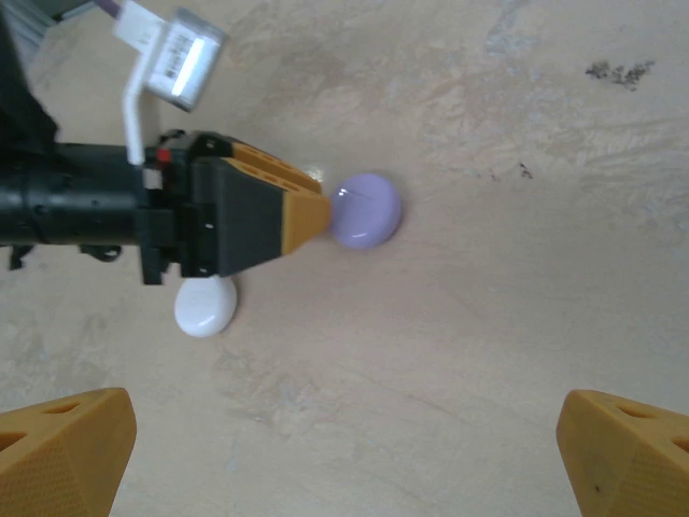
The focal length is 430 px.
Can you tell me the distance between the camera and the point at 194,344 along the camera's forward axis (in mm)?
313

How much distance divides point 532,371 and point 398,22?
273 mm

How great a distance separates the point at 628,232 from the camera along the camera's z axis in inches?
8.16

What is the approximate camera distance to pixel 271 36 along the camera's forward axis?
40.0 centimetres

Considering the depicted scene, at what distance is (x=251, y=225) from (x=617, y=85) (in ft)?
0.712

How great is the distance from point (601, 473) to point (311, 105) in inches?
12.51

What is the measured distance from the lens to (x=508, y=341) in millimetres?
216

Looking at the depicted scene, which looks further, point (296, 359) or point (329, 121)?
point (329, 121)

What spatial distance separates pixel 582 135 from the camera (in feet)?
0.767

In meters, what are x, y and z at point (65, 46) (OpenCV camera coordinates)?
(-0.419, -0.316, 0.636)

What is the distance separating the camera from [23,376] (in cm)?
39.8

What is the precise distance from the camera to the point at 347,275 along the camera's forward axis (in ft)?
0.895

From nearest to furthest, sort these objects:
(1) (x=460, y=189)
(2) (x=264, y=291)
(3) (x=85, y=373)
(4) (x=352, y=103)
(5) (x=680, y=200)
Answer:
(5) (x=680, y=200), (1) (x=460, y=189), (2) (x=264, y=291), (4) (x=352, y=103), (3) (x=85, y=373)

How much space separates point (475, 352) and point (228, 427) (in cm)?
16.5

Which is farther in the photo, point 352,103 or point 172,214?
point 352,103

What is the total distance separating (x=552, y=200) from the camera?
0.753 ft

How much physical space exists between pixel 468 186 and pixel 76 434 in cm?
23.0

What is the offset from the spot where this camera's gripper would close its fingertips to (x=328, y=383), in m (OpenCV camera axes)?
(-0.008, 0.043, 0.159)

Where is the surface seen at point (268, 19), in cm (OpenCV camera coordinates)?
(-7.2, -23.1, 41.3)

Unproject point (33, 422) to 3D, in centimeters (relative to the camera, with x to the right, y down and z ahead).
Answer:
(-5.5, 3.0, 7.5)

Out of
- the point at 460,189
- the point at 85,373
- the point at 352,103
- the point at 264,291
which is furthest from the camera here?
the point at 85,373

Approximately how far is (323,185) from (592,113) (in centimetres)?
17.2

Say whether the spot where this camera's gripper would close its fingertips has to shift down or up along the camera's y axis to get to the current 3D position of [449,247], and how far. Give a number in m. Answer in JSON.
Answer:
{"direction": "up", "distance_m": 0.039}

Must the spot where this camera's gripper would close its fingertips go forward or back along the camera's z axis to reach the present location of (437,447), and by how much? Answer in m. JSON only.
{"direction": "forward", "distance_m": 0.120}

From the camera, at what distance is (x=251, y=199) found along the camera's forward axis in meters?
0.222

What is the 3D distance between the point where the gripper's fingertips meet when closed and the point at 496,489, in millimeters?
146

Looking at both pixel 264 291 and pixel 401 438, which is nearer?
pixel 401 438
